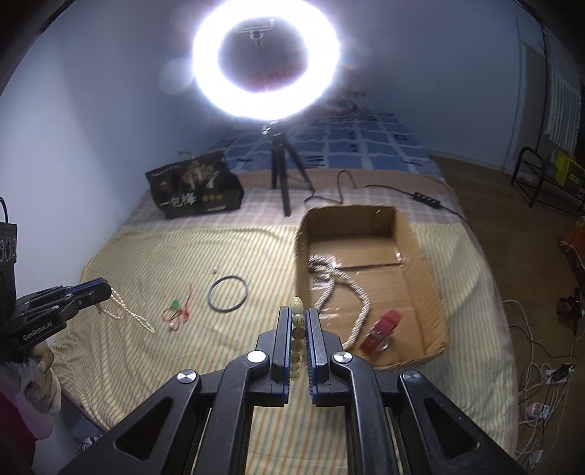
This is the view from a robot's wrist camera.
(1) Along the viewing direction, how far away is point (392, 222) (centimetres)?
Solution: About 37.8 cm.
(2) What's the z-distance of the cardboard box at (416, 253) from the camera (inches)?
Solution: The camera is 11.7 in from the cardboard box at (416, 253).
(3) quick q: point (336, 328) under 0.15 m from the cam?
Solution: No.
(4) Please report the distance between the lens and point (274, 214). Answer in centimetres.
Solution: It's 49.6 cm away.
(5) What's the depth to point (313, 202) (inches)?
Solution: Point (313, 202) sits about 20.1 in away.
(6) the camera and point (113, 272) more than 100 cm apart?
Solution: No.
